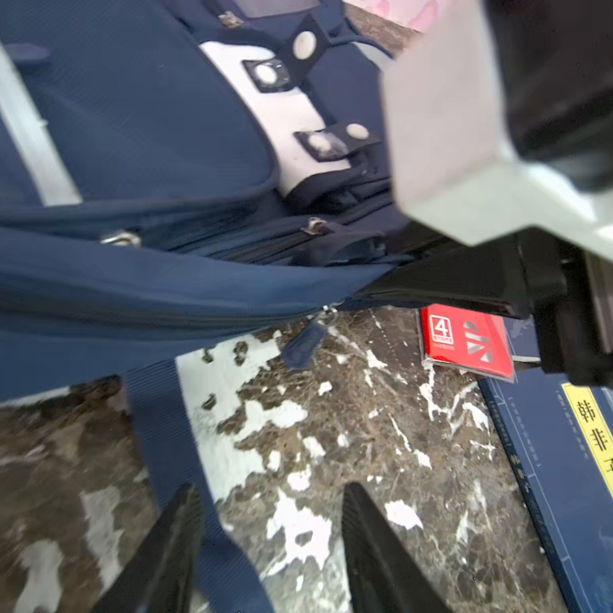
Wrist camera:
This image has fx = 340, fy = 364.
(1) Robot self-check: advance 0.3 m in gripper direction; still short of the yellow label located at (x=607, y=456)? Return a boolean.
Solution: false
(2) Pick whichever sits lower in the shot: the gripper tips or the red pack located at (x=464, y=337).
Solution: the gripper tips
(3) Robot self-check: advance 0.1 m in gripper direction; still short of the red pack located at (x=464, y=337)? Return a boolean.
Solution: true
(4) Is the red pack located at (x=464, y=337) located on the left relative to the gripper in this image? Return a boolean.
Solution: false
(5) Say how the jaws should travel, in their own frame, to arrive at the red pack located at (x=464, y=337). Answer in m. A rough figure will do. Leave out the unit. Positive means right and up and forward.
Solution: +0.16, -0.06, +0.17
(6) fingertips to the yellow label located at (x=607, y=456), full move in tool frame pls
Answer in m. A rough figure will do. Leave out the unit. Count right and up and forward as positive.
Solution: +0.28, -0.15, +0.14
